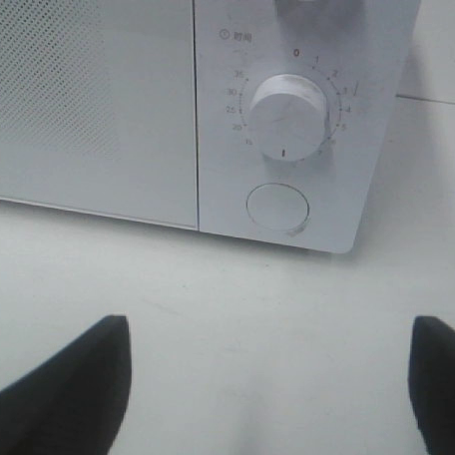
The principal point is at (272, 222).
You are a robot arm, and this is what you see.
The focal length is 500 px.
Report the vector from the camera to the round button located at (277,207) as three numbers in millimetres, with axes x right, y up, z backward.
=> [3, 8, -279]
